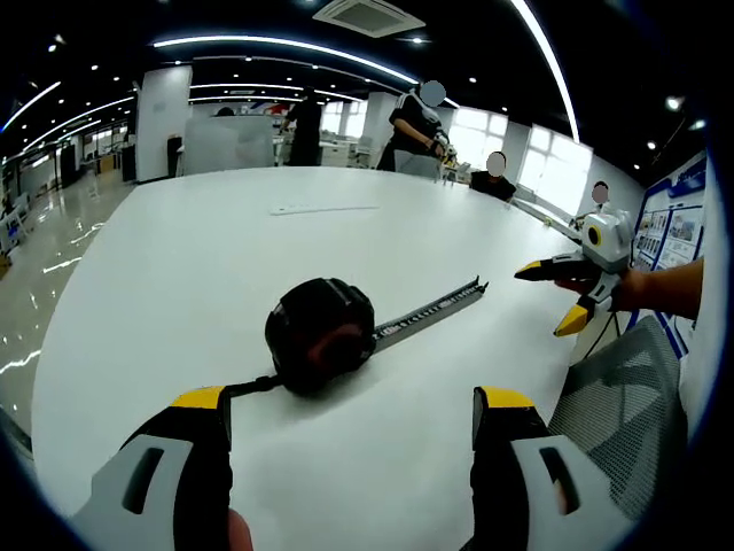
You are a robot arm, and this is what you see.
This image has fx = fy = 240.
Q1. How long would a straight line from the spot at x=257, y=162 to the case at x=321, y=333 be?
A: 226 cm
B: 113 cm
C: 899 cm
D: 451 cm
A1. B

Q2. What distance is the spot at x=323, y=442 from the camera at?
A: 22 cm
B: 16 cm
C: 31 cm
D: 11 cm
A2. B

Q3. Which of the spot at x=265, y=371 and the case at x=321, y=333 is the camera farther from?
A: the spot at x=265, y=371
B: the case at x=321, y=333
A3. A

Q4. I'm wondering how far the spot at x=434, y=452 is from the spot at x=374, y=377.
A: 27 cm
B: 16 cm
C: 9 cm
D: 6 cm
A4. C

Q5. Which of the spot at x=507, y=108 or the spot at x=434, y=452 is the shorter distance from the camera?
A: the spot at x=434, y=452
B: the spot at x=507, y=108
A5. A

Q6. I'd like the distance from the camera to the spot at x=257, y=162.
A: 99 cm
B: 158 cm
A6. A

